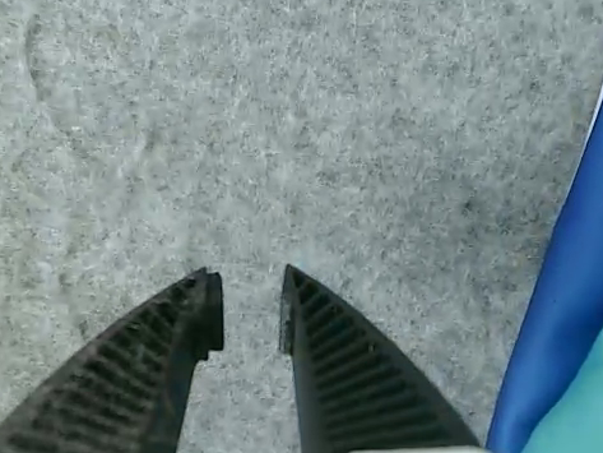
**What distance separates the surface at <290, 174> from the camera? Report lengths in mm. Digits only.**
195

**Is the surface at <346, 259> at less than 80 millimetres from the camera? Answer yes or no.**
No.

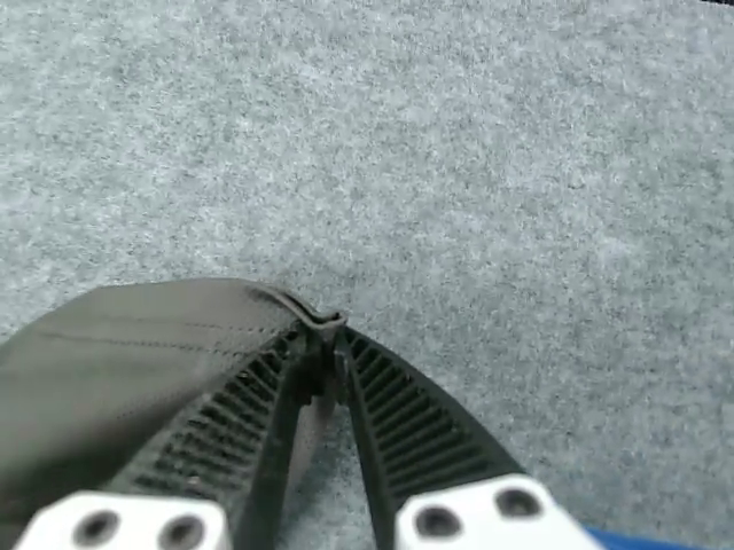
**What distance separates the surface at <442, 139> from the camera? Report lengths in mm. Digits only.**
188

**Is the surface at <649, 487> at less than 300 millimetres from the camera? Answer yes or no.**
Yes.

